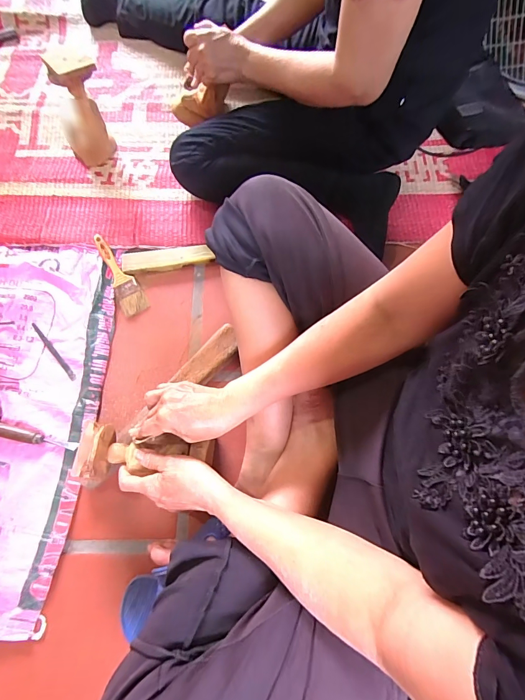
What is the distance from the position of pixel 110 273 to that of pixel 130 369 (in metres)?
0.200

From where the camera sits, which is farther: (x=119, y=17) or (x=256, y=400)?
(x=119, y=17)

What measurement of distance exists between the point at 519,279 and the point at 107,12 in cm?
116.5

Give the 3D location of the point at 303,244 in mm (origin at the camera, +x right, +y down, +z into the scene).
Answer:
(51, -133, 445)

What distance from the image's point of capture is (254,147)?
62.0cm

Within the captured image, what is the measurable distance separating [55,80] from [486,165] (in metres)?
0.867

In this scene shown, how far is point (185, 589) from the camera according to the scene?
0.366m

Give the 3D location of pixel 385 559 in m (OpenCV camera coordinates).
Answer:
(0.119, 0.202, 0.343)

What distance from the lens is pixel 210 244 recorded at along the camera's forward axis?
0.489 m

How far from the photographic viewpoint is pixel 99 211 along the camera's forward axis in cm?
72.4

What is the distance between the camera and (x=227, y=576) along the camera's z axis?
0.370 m

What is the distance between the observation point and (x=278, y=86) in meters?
0.608

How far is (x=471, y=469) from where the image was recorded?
9.47 inches

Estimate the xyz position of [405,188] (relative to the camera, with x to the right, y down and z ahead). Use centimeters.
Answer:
(30.1, -34.0, 74.6)

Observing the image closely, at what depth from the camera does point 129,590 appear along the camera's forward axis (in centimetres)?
50.7

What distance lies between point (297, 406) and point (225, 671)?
0.982ft

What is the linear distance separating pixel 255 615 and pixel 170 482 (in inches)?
6.63

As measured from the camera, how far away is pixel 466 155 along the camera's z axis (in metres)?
0.752

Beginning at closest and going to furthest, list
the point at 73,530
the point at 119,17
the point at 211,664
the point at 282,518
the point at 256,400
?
the point at 211,664 < the point at 282,518 < the point at 256,400 < the point at 73,530 < the point at 119,17

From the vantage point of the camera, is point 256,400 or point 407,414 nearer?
point 407,414

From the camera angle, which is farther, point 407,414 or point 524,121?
point 524,121

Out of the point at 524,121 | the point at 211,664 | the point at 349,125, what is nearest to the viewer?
the point at 211,664

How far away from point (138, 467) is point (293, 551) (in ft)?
0.770
